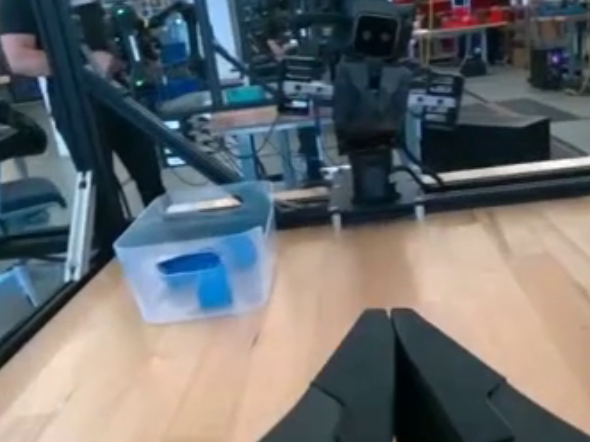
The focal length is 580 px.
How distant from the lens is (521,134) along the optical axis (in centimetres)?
237.6

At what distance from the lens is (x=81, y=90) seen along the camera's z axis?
2.416 feet

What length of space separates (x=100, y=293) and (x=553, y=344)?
1.548ft

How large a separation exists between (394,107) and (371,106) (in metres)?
0.025

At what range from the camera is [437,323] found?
472 mm

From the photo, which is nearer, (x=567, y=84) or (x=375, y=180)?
(x=375, y=180)

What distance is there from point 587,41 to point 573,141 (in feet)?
6.546

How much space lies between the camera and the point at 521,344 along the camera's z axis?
42.0cm

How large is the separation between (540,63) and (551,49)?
0.159m

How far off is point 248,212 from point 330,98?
185 mm

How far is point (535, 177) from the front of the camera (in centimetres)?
76.3

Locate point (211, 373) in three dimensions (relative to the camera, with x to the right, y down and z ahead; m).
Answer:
(-0.065, 0.120, 0.455)

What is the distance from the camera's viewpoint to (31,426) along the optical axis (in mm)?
428

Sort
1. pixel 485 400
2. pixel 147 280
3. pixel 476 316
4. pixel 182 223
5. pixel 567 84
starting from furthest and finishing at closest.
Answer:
pixel 567 84 > pixel 182 223 > pixel 147 280 > pixel 476 316 > pixel 485 400

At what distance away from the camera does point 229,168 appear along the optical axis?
757 mm

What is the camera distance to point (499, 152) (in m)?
2.457

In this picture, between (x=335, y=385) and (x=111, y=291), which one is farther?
(x=111, y=291)

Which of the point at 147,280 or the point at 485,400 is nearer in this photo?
the point at 485,400

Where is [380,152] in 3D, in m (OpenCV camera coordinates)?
(0.109, -0.087, 0.728)

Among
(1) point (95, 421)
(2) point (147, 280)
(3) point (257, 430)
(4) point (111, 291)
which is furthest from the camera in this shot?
(4) point (111, 291)

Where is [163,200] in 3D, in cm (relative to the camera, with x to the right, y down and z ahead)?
(-15.5, -2.4, 70.0)

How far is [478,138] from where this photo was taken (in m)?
2.507

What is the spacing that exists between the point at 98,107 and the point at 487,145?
206.0cm
